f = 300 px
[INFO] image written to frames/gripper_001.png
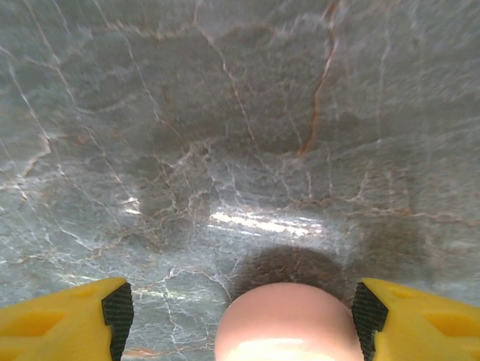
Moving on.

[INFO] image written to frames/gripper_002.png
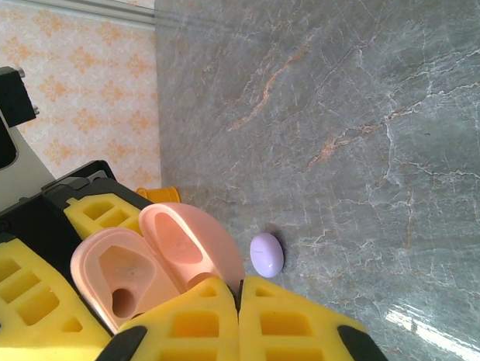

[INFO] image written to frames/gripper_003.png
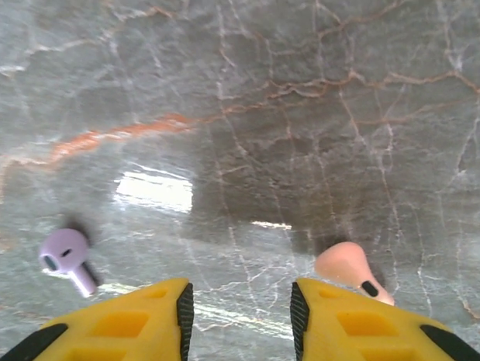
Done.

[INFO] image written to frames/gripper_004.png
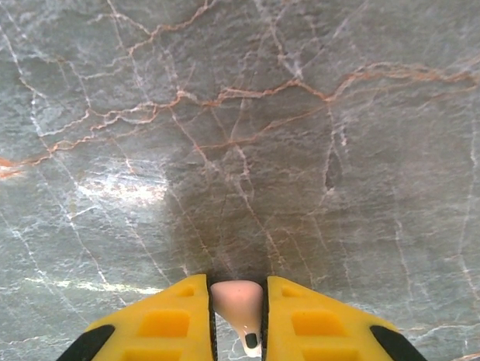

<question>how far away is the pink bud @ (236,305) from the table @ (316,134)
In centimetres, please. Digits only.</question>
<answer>5.4</answer>
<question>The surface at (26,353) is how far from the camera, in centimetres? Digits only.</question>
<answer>11.4</answer>
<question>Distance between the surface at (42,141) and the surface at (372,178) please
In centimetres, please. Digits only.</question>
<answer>8.3</answer>
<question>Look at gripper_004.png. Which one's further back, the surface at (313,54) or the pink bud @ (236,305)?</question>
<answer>pink bud @ (236,305)</answer>
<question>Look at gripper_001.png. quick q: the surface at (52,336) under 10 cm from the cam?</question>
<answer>Yes</answer>
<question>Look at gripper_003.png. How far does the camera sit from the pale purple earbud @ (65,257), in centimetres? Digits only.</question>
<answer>10.8</answer>
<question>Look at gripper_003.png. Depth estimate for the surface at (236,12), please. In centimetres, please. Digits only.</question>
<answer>8.1</answer>
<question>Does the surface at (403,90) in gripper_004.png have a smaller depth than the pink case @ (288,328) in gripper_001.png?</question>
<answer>Yes</answer>
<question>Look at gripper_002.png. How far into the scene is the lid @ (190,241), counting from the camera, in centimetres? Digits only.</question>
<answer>9.4</answer>
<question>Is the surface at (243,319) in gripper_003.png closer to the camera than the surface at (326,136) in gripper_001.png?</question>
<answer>No</answer>
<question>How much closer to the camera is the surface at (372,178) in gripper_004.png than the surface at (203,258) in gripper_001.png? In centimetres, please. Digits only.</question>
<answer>2.9</answer>
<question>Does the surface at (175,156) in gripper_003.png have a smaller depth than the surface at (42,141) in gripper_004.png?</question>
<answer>No</answer>
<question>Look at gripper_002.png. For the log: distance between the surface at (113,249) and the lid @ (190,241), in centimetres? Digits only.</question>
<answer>2.3</answer>
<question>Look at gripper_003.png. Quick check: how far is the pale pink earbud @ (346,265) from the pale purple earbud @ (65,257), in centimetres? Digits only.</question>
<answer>9.7</answer>
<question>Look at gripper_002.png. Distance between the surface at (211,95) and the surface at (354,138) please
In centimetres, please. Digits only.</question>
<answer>27.5</answer>
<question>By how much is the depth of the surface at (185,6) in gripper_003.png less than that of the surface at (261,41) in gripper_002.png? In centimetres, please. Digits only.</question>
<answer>25.8</answer>
